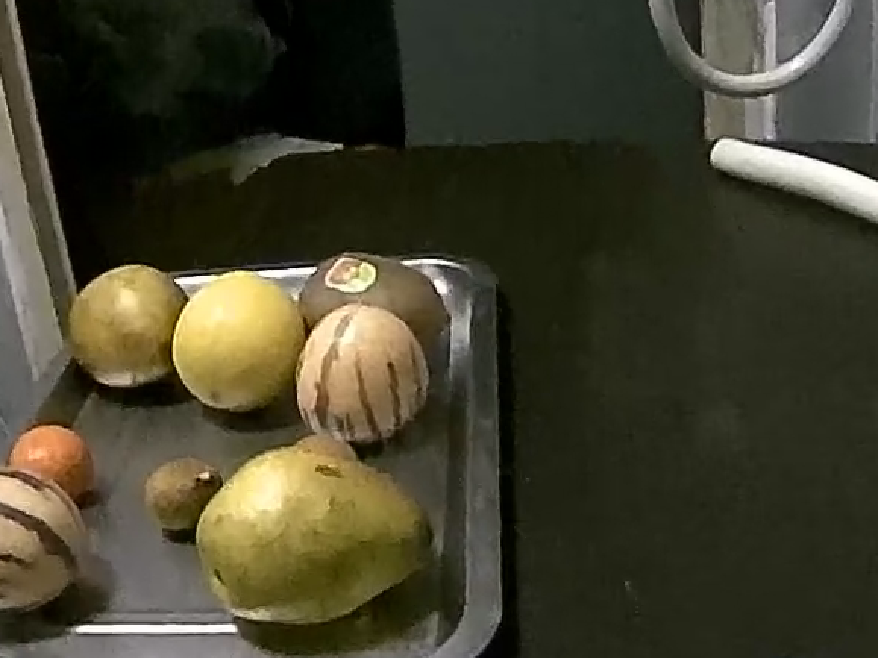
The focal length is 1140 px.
is the metal tray at [482, 411] down or up from the green-yellow pear in the photo? choose one
A. down
B. up
B.
For the green-yellow pear to reach the yellow round fruit at [237, 341], which vertical direction in the image does it need to move?
A. down
B. up
B.
is the yellow round fruit at [237, 341] left or right of the metal tray at [482, 411] in this picture?
A. left
B. right
A.
To bring the metal tray at [482, 411] to the green-yellow pear, should the robot move it toward the left or the right side of the image?
A. right
B. left
B.
Is the green-yellow pear skinnier than 6.1 inches?
A. No
B. Yes
B.
